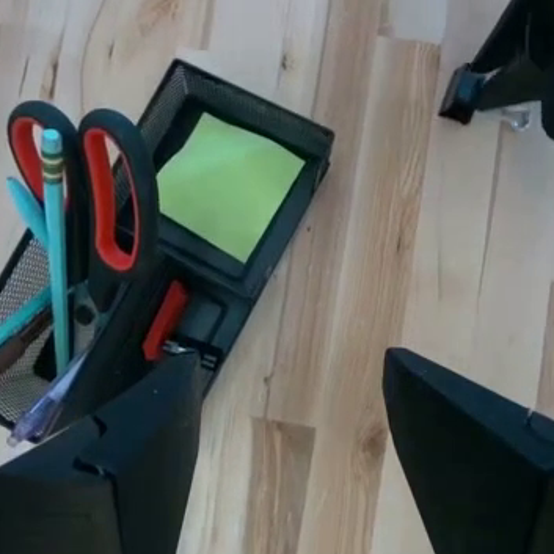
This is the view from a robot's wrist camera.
left or right from the fingertips to the teal pencil seen at (x=52, y=236): left
gripper tip distance to the black organizer seen at (x=284, y=212) (cm): 21.9
the teal pencil seen at (x=52, y=236) ahead of fingertips along the gripper's axis (cm): 11.6
